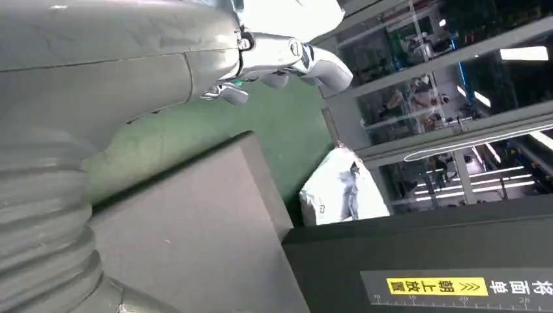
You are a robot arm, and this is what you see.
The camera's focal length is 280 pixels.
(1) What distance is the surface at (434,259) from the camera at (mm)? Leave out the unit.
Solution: 243
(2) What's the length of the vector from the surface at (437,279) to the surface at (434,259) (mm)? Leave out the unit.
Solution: 21
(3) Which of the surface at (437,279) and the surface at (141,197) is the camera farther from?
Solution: surface at (437,279)
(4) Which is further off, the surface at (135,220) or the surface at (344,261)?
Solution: surface at (344,261)
